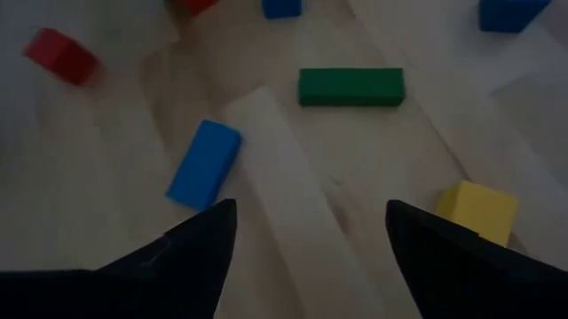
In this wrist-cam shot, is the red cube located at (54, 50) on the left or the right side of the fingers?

That's left.

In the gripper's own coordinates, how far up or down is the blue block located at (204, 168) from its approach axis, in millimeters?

In the gripper frame, the vertical correction needed to align with the blue block located at (204, 168) is 21 mm down.

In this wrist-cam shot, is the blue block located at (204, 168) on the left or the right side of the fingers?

That's left.

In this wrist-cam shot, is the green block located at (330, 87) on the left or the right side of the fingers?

That's right.

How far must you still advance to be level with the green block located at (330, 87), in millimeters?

118 mm along the approach axis.

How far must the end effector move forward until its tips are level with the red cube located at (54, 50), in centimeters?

Close to 14.8 cm.

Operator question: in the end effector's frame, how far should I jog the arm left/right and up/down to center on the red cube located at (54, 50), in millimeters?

The in-plane displacement from the gripper axis to the red cube located at (54, 50) amounts to 195 mm to the left and 58 mm up.

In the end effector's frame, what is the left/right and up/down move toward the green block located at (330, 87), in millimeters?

You'd move 21 mm to the right and 32 mm up.

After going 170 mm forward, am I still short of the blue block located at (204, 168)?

No

